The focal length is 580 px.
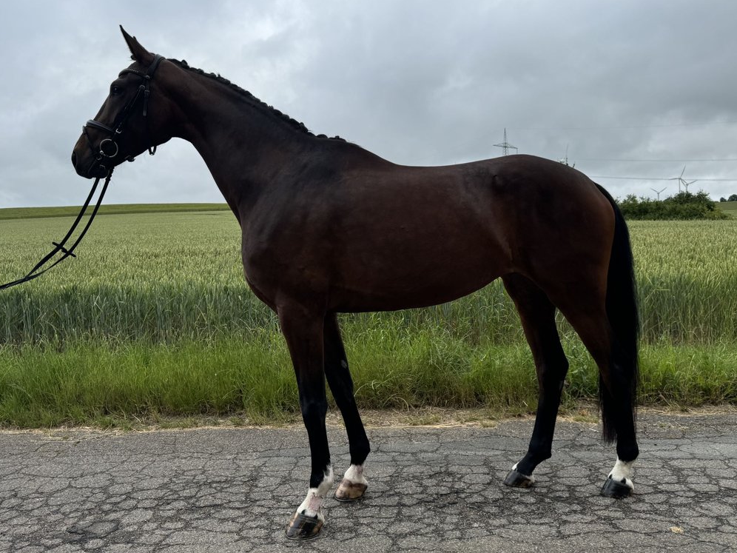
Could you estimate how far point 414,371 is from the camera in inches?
207

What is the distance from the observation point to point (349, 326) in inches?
269

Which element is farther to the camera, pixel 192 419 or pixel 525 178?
pixel 192 419

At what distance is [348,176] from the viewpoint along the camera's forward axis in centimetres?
338

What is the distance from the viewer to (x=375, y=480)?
3688mm

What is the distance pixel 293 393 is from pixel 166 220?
165ft

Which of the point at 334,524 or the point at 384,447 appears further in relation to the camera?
the point at 384,447

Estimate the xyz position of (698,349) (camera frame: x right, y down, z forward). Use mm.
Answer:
(3426, 759, 5925)

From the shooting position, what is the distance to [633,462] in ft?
11.1

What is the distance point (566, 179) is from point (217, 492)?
278 centimetres

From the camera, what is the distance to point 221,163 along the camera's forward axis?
11.7 feet

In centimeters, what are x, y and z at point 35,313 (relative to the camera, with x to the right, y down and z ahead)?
(-430, 47, 771)

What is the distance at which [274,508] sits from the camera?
10.8 ft

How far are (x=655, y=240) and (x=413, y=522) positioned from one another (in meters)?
17.5

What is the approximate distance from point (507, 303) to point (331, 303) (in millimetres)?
4143

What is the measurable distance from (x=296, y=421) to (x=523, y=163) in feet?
9.11

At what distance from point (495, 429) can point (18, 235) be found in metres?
37.4

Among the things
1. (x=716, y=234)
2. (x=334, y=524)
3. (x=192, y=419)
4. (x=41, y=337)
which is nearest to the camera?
(x=334, y=524)

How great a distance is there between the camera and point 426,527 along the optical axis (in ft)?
9.87

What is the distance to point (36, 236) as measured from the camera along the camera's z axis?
33857mm

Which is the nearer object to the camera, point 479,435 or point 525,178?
point 525,178

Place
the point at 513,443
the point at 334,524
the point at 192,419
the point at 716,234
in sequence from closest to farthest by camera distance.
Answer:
the point at 334,524 < the point at 513,443 < the point at 192,419 < the point at 716,234

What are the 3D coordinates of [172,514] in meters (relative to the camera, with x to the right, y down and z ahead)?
(-1.06, 1.30, 3.26)
